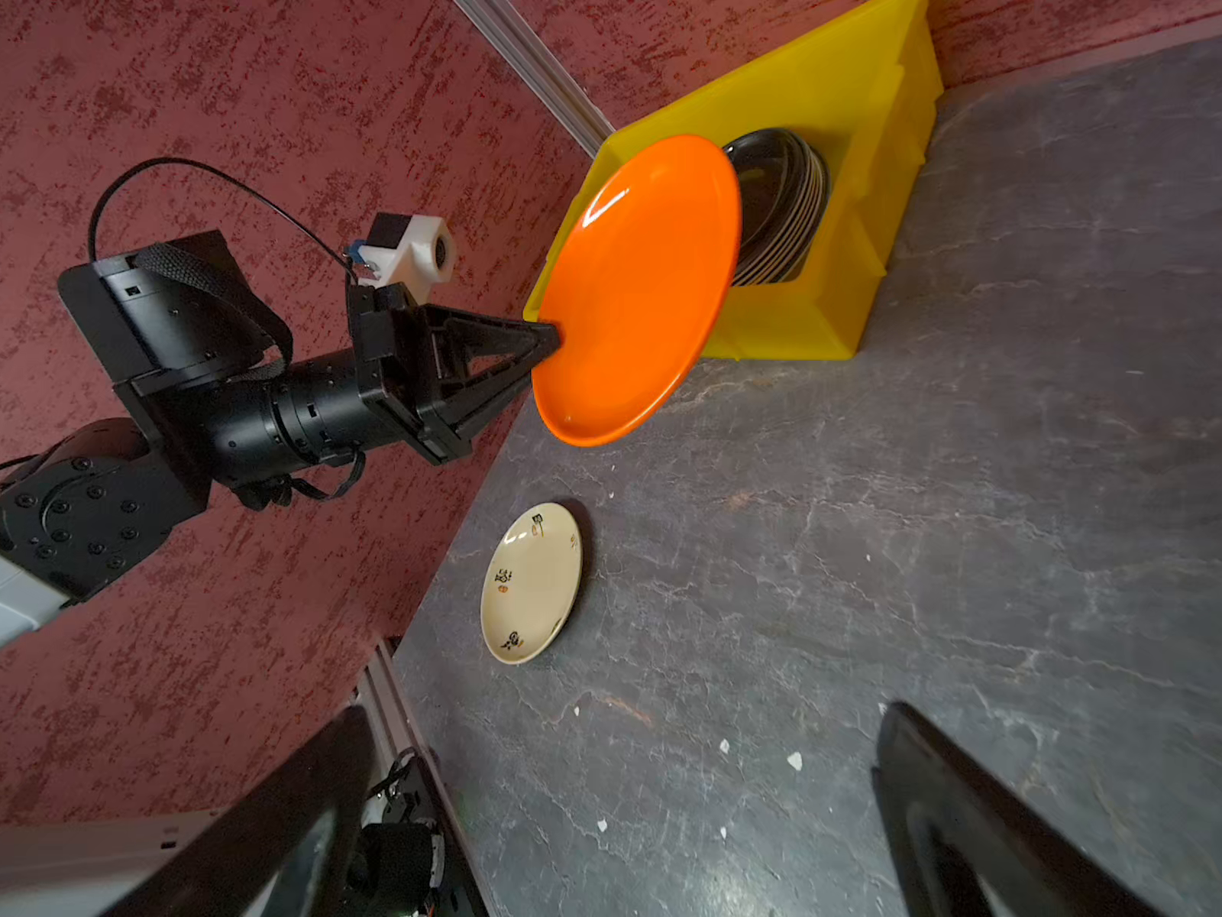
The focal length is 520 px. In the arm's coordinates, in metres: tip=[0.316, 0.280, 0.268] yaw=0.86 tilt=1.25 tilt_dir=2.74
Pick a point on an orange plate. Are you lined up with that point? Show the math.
Orange plate: at (648, 256)
Going straight down, the gripper lands at: (974, 819)
Error right in the image ≈ -0.019 m
Error up in the image ≈ 0.223 m
Image right, in the arm's axes = (cos(yaw), sin(yaw)) = (cos(0.86), sin(0.86)) = (0.652, 0.758)
Image up, in the arm's axes = (-sin(yaw), cos(yaw)) = (-0.758, 0.652)
Move = error right × image right + error up × image up = -0.019 × (0.652, 0.758) + 0.223 × (-0.758, 0.652) = (-0.181, 0.131) m
Goal = tip + move = (0.316, 0.280) + (-0.181, 0.131) = (0.135, 0.411) m
Distance to move = √((-0.181)² + 0.131²) = 0.223 m
Lined up (within 0.02 m)? 0.223 ≥ 0.02, so no
